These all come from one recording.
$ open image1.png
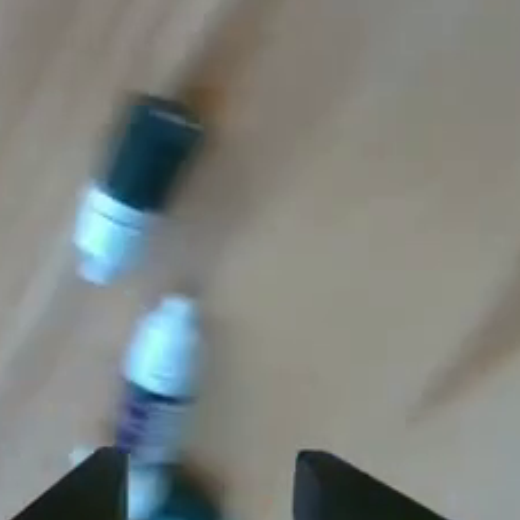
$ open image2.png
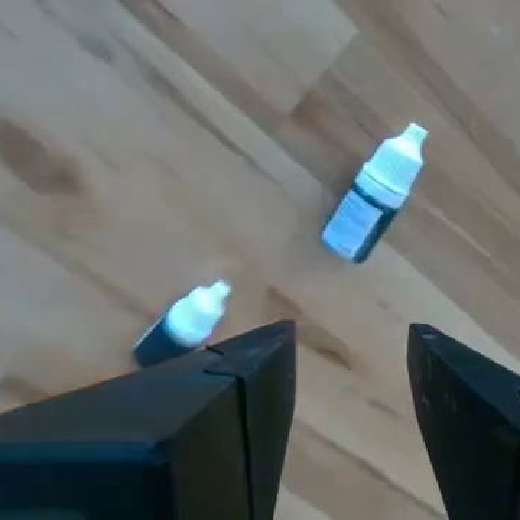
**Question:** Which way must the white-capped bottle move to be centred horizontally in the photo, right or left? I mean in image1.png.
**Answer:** right

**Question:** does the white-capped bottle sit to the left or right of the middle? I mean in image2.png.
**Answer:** right

